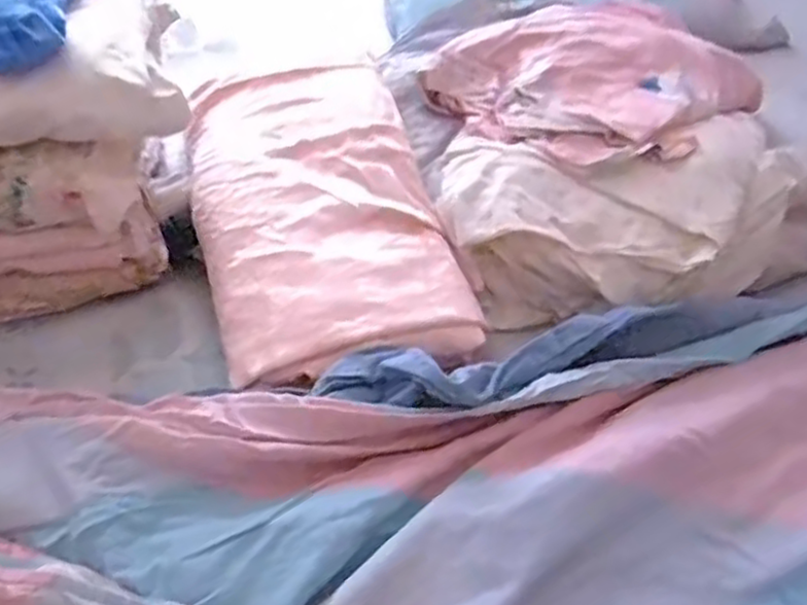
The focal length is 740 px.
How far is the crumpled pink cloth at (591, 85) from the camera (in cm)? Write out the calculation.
Endpoints: (422, 92), (759, 79)
Actual size ≈ 44.6 cm
Size in pixels = √((759 - 422)² + (92 - 79)²) = 337 px
Depth = focal length × actual size / size in pixels = 740 × 44.6 / 337 = 97.9 cm
